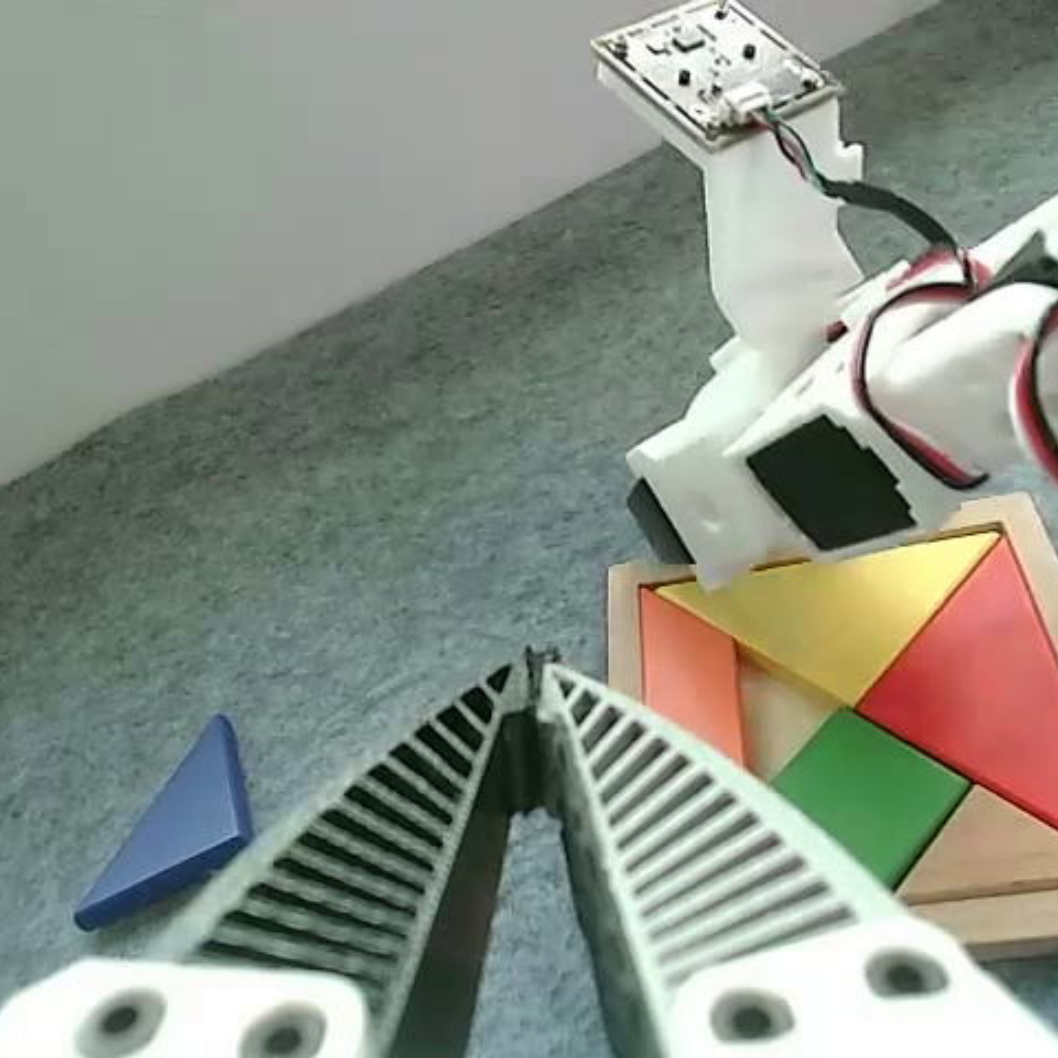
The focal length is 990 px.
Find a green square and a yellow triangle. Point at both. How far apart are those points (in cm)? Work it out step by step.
Green square: pixel (867, 787), depth ≈ 22.7 cm
Yellow triangle: pixel (827, 627), depth ≈ 26.1 cm
Gap across the image ≈ 3.3 cm
Depth gap = 26.1 − 22.7 = 3.4 cm
Straight-line distance = √(gap across the image² + depth gap²) = √(3.3² + 3.4²) = 4.7 cm
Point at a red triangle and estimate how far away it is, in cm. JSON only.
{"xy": [975, 693], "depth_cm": 23.7}
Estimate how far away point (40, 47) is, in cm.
37.1
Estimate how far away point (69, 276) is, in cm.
41.7
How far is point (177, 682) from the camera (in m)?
0.325
